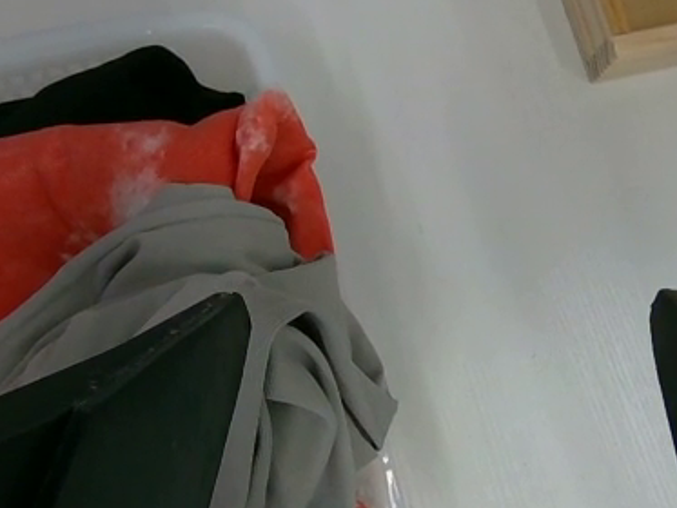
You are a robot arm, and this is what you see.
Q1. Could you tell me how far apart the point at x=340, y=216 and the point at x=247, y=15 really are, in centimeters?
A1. Around 16.5 centimeters

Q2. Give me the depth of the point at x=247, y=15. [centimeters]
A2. Around 52.3 centimeters

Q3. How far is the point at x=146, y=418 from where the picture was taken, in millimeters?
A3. Around 108 millimeters

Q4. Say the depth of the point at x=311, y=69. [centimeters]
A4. Around 51.8 centimeters

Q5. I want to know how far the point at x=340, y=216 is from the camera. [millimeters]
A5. Around 499 millimeters

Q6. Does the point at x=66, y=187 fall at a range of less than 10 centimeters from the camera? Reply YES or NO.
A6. NO

